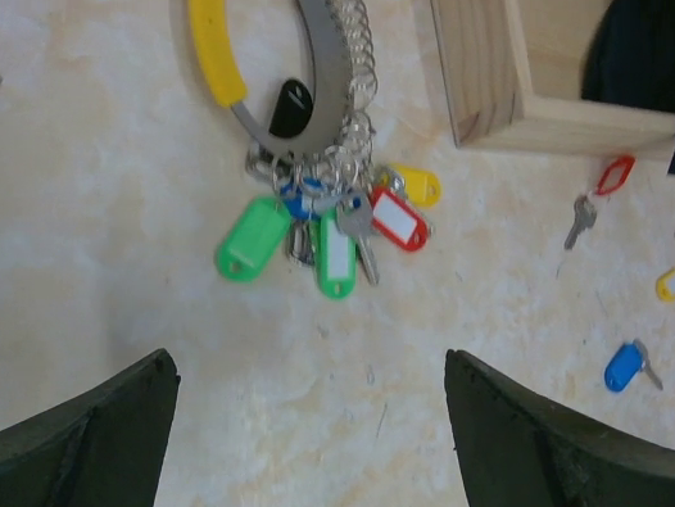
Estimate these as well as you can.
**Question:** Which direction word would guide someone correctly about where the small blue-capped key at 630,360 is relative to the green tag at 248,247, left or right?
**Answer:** Right.

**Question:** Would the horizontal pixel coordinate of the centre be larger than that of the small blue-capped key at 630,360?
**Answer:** No.

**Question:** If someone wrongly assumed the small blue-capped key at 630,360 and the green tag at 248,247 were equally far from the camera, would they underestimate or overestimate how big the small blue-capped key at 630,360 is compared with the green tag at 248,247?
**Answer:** Underestimate.

